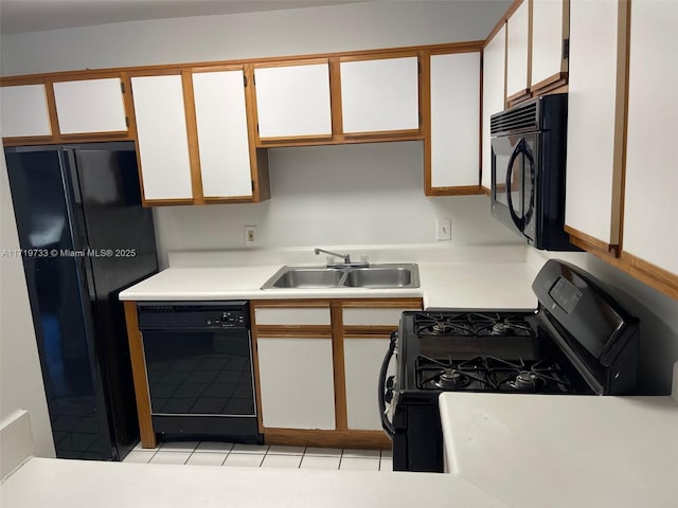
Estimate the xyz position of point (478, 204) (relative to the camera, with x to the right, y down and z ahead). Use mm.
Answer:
(806, -285, 2881)

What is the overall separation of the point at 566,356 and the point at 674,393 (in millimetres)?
323

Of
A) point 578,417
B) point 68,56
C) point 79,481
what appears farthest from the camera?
point 68,56

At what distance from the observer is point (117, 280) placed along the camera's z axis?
2684 millimetres

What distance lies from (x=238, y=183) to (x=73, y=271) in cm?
94

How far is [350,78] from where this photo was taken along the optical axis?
8.36 feet

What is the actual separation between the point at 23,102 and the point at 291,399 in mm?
2200

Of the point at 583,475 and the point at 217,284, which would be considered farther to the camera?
the point at 217,284

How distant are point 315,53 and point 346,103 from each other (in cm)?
48

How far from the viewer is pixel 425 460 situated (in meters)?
1.42

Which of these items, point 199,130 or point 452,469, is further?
point 199,130

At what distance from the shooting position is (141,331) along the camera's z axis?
8.70 feet

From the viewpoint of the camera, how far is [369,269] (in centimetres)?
291

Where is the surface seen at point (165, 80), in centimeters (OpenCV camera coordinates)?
(-93, -93, 266)

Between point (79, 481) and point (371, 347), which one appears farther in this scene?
point (371, 347)

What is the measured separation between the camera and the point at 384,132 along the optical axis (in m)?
2.58

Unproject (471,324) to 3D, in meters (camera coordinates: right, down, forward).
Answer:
(0.51, 0.27, 1.92)

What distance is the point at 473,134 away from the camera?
252 cm

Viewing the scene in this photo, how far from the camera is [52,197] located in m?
2.42

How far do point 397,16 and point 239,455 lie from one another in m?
2.54

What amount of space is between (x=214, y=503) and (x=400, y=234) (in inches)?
89.2

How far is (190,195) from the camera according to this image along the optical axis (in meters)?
2.77

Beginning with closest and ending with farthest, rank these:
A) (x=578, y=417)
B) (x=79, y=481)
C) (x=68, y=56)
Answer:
(x=79, y=481) → (x=578, y=417) → (x=68, y=56)
